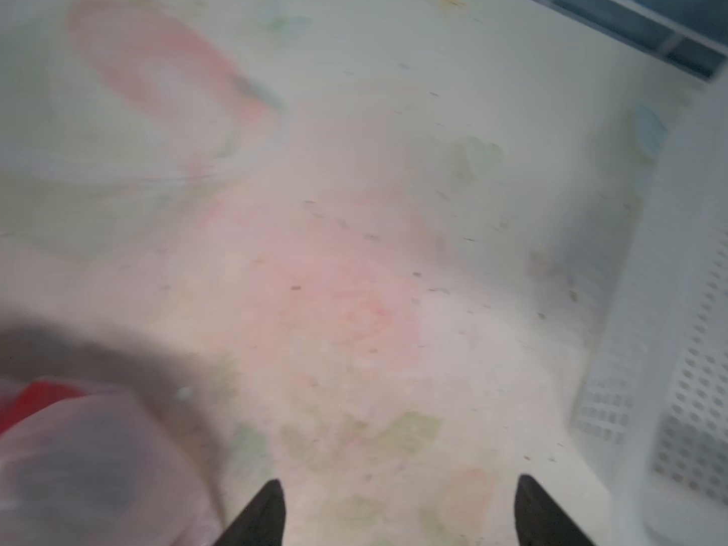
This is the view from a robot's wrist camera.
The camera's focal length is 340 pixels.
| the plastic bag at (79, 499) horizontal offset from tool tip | left 16cm |
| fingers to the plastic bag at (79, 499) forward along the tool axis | 4cm |
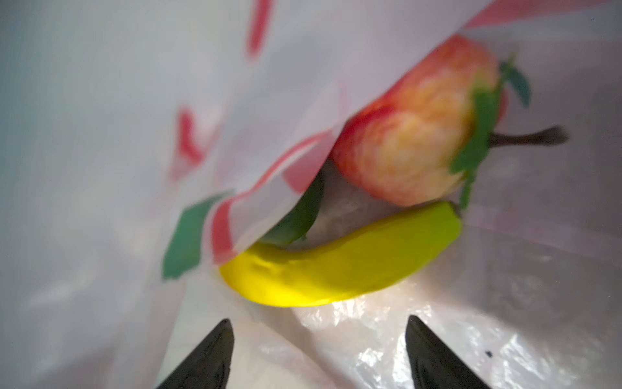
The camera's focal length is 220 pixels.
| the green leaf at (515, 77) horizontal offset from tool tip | right 8cm |
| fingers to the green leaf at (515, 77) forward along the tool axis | 4cm |
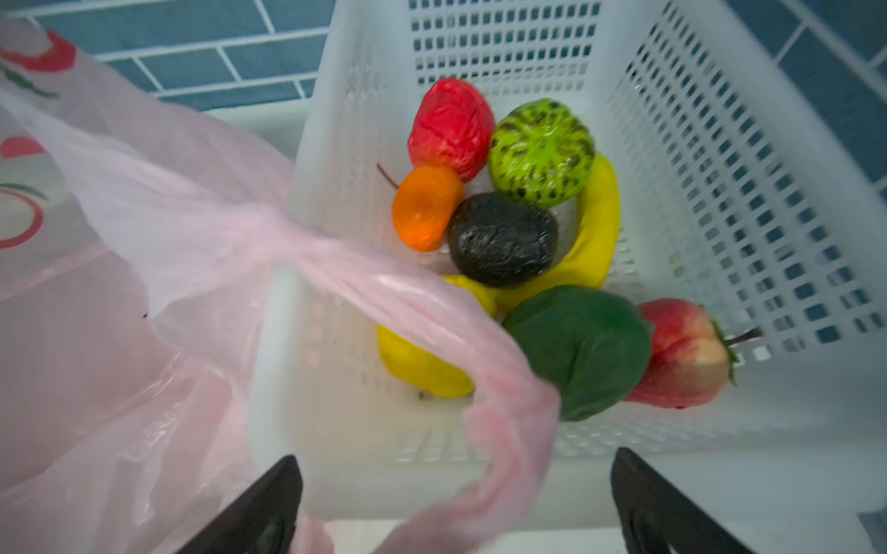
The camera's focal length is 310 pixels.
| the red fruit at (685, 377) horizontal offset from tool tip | right 13cm |
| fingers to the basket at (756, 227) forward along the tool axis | 12cm |
